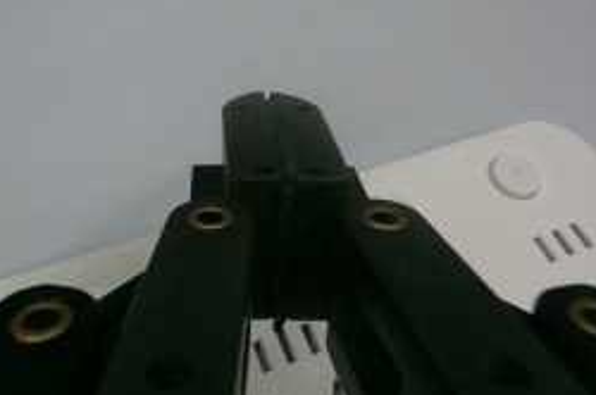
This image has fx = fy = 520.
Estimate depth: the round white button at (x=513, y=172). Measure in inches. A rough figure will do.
6 inches.
